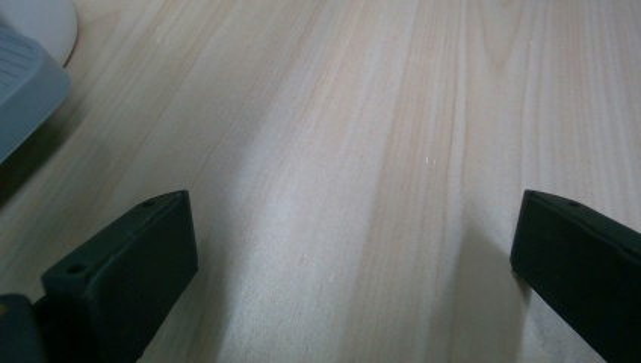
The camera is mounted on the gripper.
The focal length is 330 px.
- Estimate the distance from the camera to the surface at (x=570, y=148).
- The depth is 114mm.
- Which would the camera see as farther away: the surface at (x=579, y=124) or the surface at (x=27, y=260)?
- The surface at (x=579, y=124) is more distant.
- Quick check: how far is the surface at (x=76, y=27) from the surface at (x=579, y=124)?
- About 200mm, straight-line.
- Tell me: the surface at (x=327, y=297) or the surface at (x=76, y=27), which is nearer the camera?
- The surface at (x=327, y=297) is nearer.
